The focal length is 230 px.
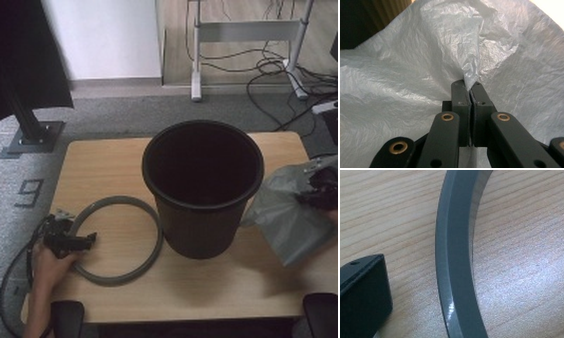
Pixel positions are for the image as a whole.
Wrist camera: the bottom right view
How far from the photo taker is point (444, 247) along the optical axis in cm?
8.0

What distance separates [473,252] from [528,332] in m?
0.042

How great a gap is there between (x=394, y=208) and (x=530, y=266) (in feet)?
0.237

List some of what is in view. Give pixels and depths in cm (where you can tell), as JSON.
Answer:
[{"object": "table", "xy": [562, 275], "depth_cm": 9.4}, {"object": "sharp grey ring", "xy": [452, 275]}]

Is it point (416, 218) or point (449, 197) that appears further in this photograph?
point (416, 218)

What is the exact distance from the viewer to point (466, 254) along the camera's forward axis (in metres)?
0.081

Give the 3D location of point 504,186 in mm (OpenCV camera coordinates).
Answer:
(28, -35, 119)

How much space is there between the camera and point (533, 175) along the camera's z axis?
4.73 inches

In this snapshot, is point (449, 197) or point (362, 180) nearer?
point (449, 197)

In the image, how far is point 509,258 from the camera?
101mm

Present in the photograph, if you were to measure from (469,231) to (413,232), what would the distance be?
0.116ft

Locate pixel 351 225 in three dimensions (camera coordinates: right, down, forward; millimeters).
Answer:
(-47, -13, 119)

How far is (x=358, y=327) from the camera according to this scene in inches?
2.80

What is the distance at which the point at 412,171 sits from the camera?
5.13 inches

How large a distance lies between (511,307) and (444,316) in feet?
0.110

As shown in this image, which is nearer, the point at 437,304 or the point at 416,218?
the point at 437,304

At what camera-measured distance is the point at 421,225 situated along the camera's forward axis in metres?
0.114

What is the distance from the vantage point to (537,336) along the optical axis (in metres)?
0.084
